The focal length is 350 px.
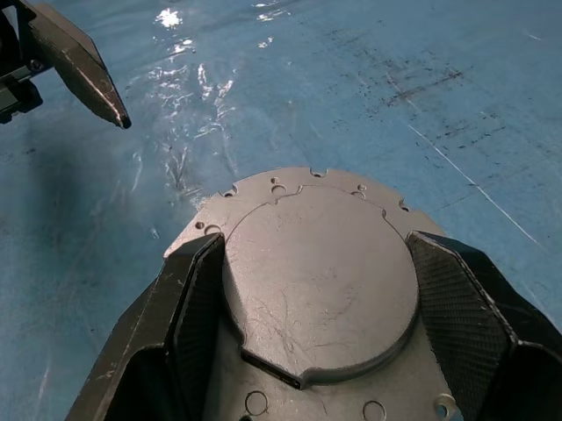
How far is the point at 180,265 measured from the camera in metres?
0.079

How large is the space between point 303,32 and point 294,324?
28.6 centimetres

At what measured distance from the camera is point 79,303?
16.5cm

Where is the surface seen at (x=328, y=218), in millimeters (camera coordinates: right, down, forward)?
(16, 2, 106)

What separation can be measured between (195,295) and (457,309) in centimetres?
5.7

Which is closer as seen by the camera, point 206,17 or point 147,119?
point 147,119

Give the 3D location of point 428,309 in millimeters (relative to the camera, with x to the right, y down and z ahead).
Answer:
(39, 25, 89)

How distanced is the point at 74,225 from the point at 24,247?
2.8cm

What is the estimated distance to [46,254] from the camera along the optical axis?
187mm

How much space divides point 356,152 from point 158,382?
0.164m

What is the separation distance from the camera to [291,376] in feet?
0.253

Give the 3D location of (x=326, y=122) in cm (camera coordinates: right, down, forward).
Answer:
(3.1, -5.6, 21.8)

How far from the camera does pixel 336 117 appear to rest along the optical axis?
220 mm

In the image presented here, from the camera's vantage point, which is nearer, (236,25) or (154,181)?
(154,181)

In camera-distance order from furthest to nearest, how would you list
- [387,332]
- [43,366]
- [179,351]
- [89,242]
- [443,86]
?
[443,86], [89,242], [43,366], [387,332], [179,351]

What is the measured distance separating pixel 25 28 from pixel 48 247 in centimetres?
11.0

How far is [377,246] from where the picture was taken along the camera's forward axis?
0.327 ft

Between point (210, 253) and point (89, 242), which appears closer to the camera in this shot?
point (210, 253)

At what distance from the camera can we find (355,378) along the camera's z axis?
8.0 centimetres

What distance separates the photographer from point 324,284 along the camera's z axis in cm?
9.2

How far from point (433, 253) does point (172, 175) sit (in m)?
0.162

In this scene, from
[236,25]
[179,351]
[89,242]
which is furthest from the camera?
[236,25]

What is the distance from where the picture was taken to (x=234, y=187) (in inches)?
4.79
